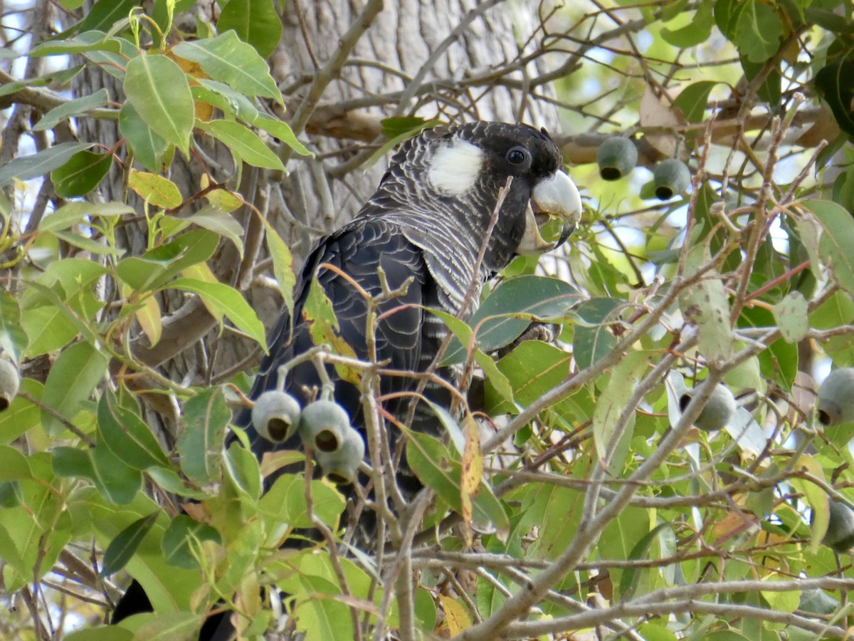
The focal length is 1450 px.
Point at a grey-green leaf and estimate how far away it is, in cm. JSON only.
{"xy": [161, 97], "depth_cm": 79.2}
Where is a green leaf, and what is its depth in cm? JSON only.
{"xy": [515, 312], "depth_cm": 87.5}
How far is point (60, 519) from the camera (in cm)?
88.9
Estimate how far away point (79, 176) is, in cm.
97.1
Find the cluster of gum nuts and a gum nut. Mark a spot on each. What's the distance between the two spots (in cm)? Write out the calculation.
Cluster of gum nuts: pixel (312, 431), depth ≈ 70.5 cm
Gum nut: pixel (343, 459), depth ≈ 71.9 cm
Difference in the image plane ≈ 2.1 cm
Depth difference = 71.9 - 70.5 = 1.4 cm
Total distance = √(difference in the image plane² + depth difference²) = √(2.1² + 1.4²) = 2.5 cm
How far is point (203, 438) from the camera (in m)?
0.75
